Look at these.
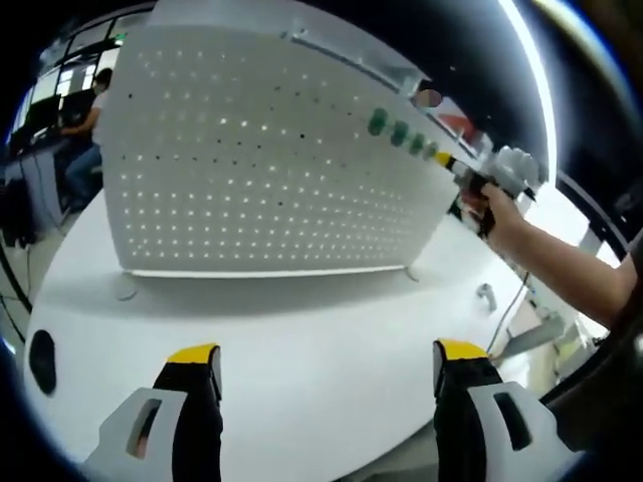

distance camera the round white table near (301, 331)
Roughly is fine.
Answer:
32 cm
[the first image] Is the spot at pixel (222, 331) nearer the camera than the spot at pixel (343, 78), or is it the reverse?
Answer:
the spot at pixel (343, 78)
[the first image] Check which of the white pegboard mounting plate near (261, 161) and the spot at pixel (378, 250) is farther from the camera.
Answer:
the spot at pixel (378, 250)
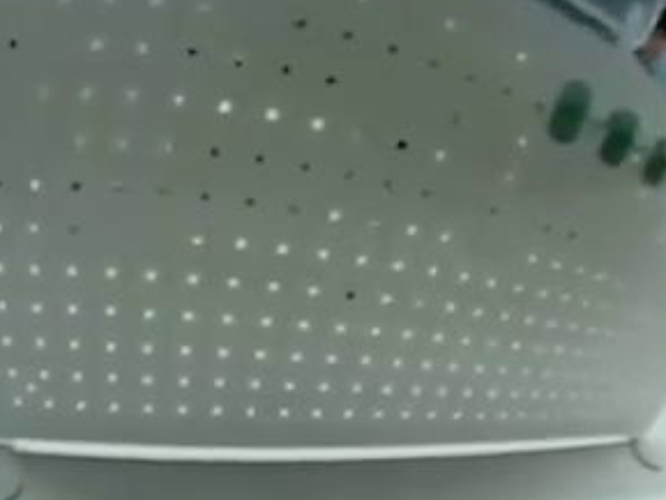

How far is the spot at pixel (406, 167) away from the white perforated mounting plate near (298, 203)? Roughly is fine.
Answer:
7 cm
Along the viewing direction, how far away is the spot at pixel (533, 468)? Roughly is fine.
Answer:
42 cm
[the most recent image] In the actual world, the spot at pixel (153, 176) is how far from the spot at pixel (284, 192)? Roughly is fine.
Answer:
8 cm
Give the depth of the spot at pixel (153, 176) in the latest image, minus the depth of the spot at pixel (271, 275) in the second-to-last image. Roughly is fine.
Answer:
-13 cm
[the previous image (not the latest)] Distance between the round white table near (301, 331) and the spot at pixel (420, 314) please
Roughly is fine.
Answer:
30 cm
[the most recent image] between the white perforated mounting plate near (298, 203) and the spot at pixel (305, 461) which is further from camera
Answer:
the spot at pixel (305, 461)
